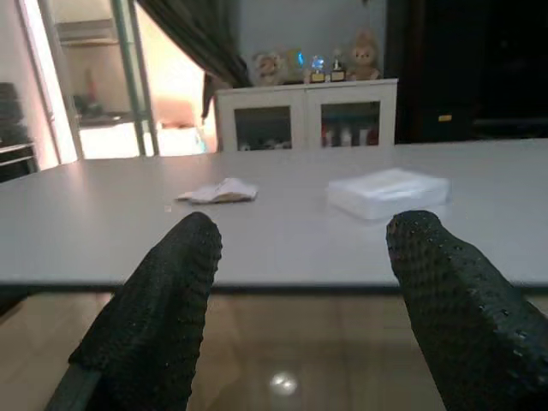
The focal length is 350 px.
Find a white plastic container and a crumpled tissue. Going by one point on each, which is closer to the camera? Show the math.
White plastic container: at (387, 190), depth ≈ 44.3 cm
Crumpled tissue: at (218, 192), depth ≈ 55.7 cm
Compare the depths: 44.3 < 55.7
Closer to the camera: white plastic container
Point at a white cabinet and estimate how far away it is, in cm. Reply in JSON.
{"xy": [308, 116], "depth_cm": 125.5}
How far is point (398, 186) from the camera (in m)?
0.454
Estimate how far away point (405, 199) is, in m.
0.434
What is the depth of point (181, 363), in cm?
7.0
